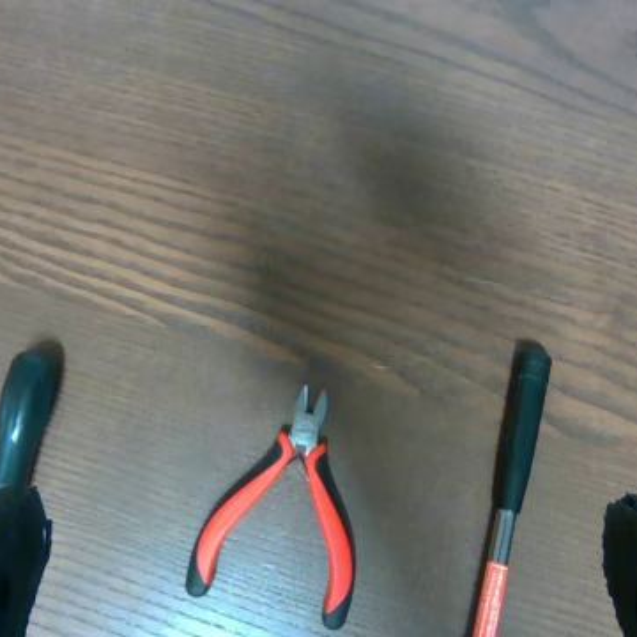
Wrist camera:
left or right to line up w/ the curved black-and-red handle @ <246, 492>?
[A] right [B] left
B

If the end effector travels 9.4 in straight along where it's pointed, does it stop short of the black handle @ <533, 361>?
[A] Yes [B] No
B

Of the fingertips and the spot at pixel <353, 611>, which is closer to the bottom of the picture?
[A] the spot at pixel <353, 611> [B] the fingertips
A

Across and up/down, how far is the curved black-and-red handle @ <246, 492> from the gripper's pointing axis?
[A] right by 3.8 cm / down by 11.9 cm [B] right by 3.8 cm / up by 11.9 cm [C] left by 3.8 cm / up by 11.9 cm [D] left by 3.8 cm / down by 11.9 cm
D

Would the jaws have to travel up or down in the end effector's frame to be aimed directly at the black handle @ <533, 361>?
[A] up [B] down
B

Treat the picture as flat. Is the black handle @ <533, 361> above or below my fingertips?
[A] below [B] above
B

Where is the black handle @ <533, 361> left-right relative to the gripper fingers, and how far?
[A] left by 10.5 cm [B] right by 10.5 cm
B

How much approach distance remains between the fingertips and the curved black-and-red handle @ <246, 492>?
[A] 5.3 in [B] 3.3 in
A

